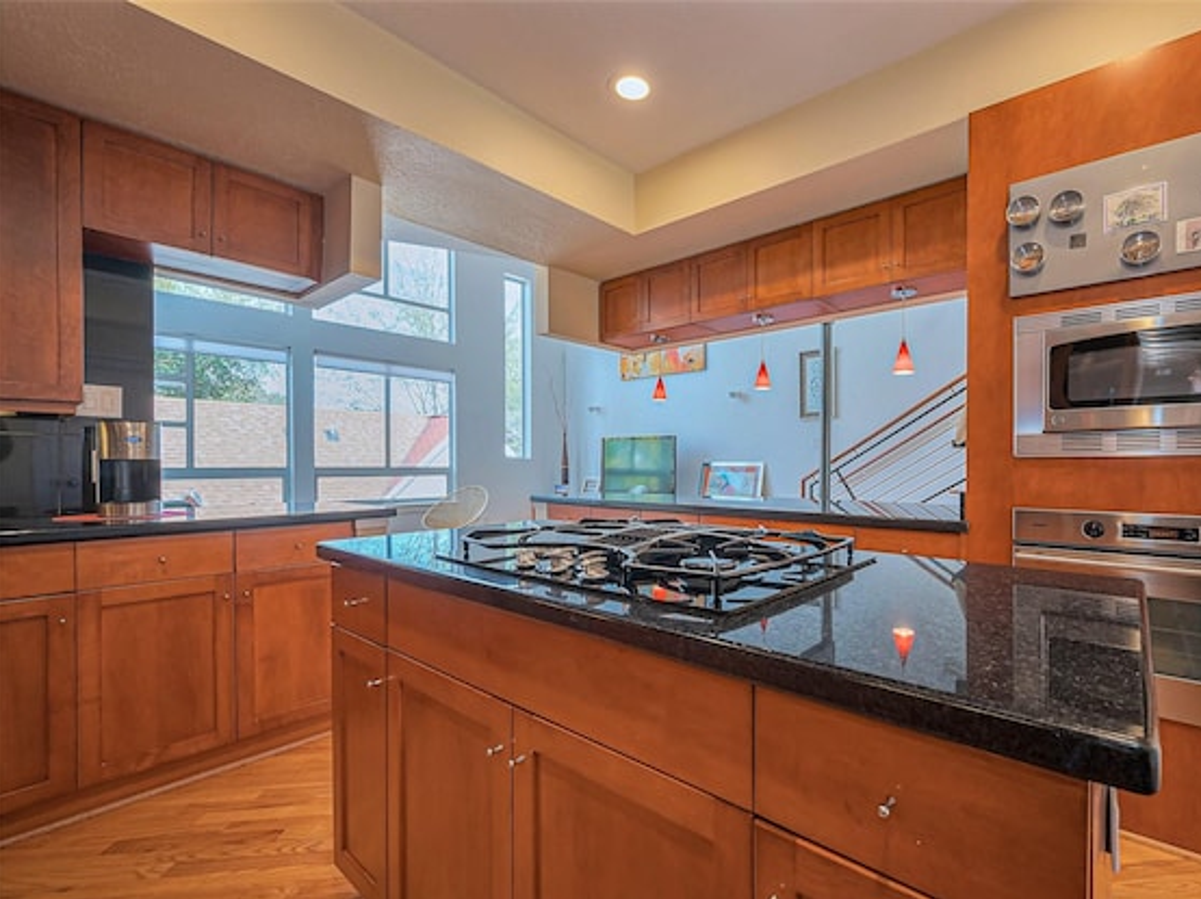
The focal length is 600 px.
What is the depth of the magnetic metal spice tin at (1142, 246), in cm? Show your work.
Edges: (1120, 249), (1160, 249)
True size ≈ 11.9 cm
Size in the image = 1160 - 1120 = 40 px
Distance from the camera = focal length · true size / size in the image = 600 · 11.9 / 40 = 178.5 cm
